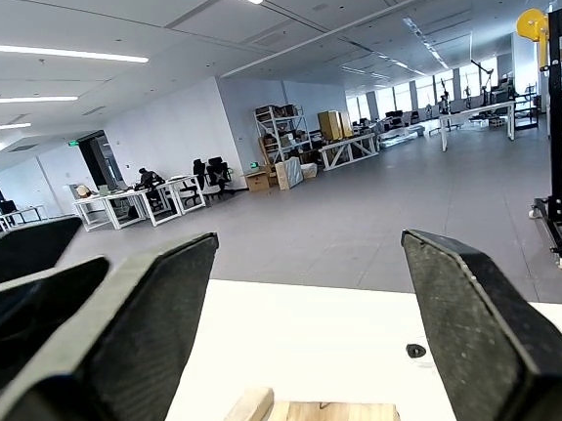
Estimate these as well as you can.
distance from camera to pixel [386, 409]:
28.6 cm
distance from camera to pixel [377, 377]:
35.6 cm
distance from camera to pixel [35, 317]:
11.1 cm
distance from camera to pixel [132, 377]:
6.2 cm
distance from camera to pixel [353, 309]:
49.6 cm
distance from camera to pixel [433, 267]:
7.5 cm
